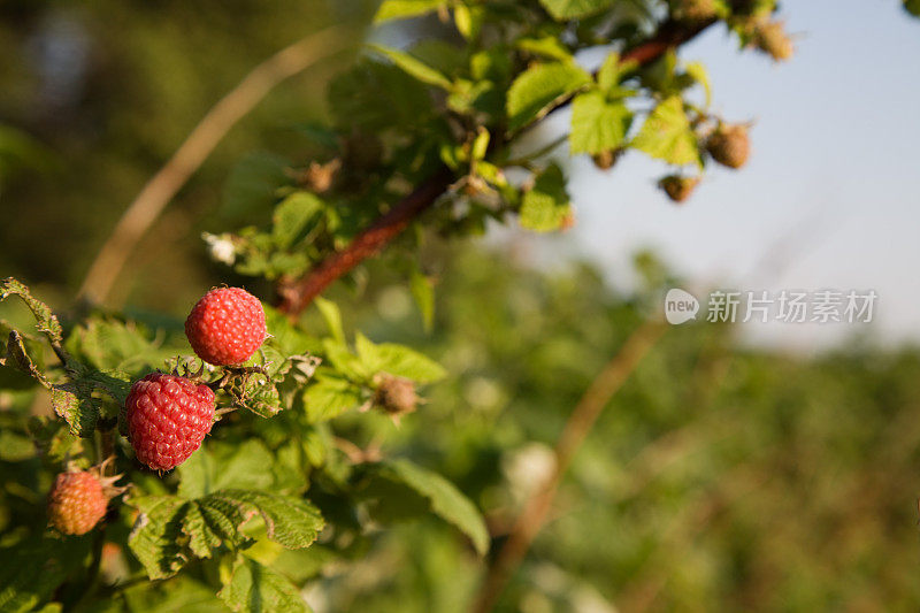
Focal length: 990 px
the raspberry at 168,419 span across - 18 millimetres
the branch at 430,196 - width - 6 millimetres
Distance (the raspberry at 168,419, the green leaf at 213,526) - 38 millimetres
